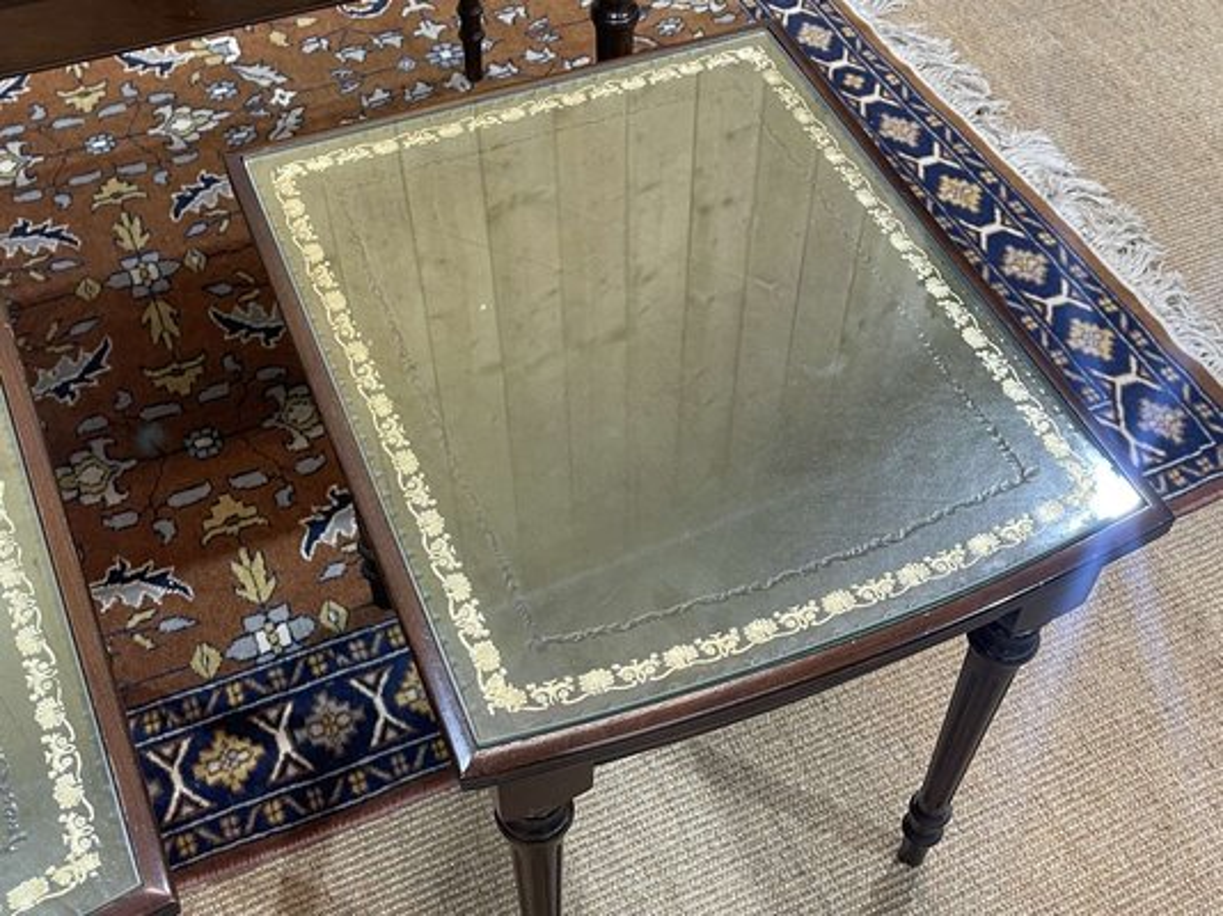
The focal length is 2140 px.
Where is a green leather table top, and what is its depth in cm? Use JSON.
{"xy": [665, 383], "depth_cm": 117.8}
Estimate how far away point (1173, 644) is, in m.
1.46
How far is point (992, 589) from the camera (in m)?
1.09
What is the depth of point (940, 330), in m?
1.20
